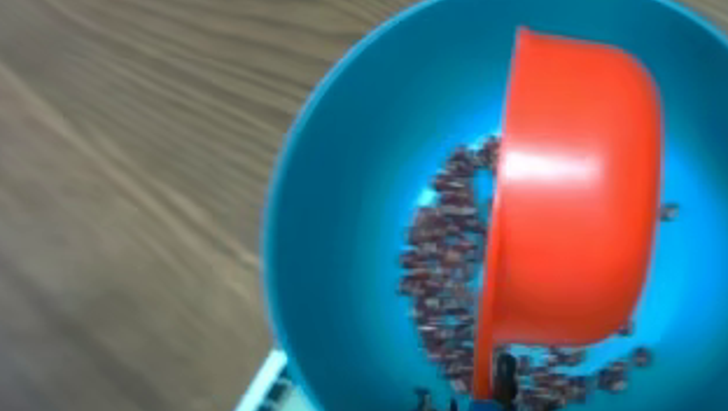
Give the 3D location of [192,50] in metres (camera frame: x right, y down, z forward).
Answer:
(-0.086, -0.081, 0.411)

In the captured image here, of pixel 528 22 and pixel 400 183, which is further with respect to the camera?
pixel 400 183

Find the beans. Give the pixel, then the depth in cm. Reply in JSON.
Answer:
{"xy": [442, 265], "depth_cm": 28.8}

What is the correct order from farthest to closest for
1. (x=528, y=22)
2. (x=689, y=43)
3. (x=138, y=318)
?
(x=138, y=318)
(x=528, y=22)
(x=689, y=43)

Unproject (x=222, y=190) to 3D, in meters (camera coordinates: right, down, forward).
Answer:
(-0.065, -0.008, 0.380)

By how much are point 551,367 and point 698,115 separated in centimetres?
10.4

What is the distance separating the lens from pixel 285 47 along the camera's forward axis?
1.291 feet

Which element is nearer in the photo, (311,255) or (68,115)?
(311,255)

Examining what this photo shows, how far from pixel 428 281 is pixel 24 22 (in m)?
0.295

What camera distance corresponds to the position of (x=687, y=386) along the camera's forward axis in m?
0.241

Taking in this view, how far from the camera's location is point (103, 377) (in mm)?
370

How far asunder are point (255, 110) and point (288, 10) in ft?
0.187

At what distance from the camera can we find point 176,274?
0.374m

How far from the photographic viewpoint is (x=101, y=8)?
0.438 meters

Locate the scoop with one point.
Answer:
(568, 204)

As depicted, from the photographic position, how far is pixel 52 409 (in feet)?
1.226

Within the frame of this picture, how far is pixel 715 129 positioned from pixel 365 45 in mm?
123

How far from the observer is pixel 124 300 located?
14.92 inches

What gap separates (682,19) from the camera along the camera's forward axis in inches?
8.92
